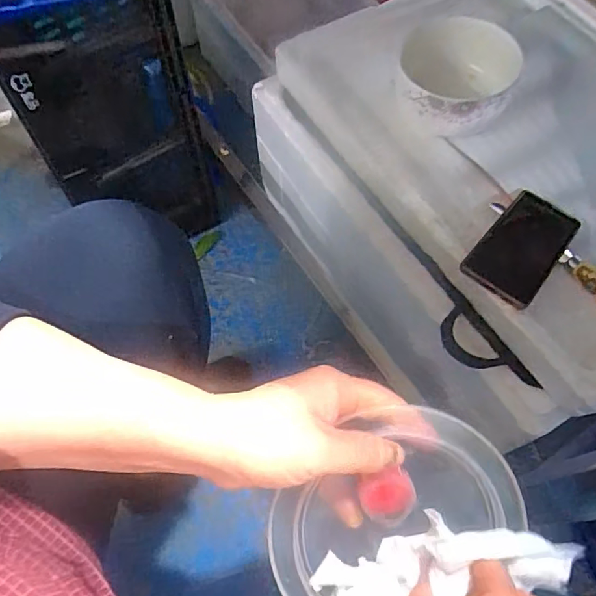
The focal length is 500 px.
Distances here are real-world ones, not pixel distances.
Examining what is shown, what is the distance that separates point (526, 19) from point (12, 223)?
0.998 m

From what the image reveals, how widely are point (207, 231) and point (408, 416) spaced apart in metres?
0.760

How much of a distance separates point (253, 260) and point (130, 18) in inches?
17.96

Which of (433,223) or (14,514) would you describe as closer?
(14,514)

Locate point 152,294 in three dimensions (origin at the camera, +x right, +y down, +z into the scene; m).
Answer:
(-0.318, -0.007, 1.105)

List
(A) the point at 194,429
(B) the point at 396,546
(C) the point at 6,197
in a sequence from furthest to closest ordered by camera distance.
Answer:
(C) the point at 6,197, (B) the point at 396,546, (A) the point at 194,429

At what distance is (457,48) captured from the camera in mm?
671

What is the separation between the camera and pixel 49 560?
35.1 cm

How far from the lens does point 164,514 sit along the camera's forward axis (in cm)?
74.2

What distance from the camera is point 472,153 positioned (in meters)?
0.636

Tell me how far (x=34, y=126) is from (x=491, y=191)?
1.866ft

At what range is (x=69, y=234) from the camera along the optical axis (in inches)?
41.08

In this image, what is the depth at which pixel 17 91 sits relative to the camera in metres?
0.585

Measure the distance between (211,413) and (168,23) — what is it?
0.596 meters

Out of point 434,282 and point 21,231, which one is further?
point 21,231

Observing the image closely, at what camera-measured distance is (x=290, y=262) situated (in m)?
0.952

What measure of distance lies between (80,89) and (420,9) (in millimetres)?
506

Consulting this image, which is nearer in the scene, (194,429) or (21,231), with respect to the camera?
(194,429)

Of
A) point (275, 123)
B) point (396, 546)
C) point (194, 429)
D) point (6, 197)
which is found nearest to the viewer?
point (194, 429)

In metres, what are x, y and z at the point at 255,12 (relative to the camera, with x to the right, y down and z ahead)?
(-0.105, -0.701, 1.235)

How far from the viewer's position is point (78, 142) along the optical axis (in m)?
0.694

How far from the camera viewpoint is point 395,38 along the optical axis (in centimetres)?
78.0

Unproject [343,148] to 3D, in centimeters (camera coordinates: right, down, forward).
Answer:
(5.8, -19.0, 63.8)
